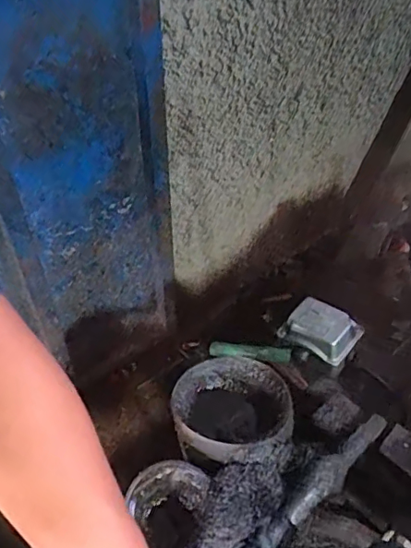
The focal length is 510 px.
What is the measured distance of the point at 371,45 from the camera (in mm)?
1076

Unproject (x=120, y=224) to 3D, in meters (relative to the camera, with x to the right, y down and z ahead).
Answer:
(-0.169, -0.099, 1.021)

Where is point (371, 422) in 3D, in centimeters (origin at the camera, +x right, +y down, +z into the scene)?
(15.3, 13.7, 47.5)

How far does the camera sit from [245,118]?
3.587ft

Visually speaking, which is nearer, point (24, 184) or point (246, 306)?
point (24, 184)

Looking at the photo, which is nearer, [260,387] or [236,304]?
[260,387]

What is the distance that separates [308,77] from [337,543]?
905mm

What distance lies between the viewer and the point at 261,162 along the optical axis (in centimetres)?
121.3

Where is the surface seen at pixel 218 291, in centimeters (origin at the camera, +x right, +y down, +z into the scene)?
(3.7, 5.2, 148.7)

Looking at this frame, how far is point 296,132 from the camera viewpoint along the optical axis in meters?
1.224

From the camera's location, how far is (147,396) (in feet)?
4.144

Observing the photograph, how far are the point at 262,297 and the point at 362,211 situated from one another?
14.46 inches

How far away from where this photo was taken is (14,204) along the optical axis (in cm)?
83.4

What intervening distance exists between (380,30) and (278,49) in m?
0.213

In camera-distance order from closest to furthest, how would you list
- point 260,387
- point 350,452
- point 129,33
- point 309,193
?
point 350,452, point 260,387, point 129,33, point 309,193

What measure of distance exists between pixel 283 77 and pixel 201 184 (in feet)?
0.932

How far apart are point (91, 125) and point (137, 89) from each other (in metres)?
0.114

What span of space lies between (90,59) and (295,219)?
2.584 feet

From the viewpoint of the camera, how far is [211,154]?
1.105 meters

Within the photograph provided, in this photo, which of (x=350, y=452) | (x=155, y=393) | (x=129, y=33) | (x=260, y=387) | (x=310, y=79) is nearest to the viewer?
(x=350, y=452)

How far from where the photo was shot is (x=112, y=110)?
87.3 centimetres

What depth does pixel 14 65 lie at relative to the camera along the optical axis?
712 millimetres

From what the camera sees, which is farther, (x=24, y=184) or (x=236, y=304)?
(x=236, y=304)
